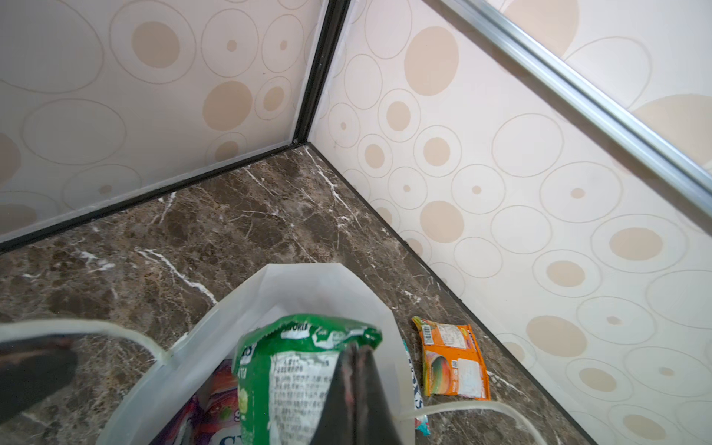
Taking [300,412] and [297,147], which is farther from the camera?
[297,147]

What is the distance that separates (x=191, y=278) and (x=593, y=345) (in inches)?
30.28

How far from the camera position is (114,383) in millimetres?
300

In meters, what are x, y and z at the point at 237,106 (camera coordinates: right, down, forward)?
(-0.244, -0.220, 0.515)

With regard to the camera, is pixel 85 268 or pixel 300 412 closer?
pixel 300 412

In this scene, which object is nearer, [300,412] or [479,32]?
[300,412]

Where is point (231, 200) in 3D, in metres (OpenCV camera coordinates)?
(-0.249, -0.037, 0.500)

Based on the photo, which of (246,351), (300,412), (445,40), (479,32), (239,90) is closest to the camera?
(300,412)

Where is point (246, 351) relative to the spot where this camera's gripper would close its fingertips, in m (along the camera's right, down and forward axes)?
(-0.054, 0.011, 0.031)

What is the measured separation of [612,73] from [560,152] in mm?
110

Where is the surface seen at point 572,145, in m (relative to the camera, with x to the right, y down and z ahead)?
(0.347, -0.112, 0.397)

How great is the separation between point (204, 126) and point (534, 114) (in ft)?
1.960

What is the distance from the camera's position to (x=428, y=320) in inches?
21.38

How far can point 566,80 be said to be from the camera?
13.82 inches

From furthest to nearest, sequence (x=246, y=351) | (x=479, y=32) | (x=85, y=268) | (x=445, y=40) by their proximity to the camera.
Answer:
(x=445, y=40) > (x=479, y=32) > (x=85, y=268) > (x=246, y=351)

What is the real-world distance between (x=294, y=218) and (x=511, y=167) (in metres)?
0.439

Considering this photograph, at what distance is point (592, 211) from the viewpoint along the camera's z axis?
418 mm

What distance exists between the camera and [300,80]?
597 millimetres

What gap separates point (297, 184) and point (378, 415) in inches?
22.34

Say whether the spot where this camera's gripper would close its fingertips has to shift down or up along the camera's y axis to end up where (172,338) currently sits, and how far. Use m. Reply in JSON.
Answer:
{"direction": "down", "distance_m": 0.103}

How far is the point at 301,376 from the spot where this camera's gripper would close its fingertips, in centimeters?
2.4

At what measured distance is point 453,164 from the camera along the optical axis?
523 millimetres

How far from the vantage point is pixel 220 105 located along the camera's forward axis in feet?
1.581

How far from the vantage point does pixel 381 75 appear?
53.0cm

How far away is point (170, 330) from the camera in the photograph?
0.350m

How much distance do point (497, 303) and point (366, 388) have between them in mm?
638

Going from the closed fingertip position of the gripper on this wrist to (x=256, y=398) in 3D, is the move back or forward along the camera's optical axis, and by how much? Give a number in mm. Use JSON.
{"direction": "forward", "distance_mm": 18}
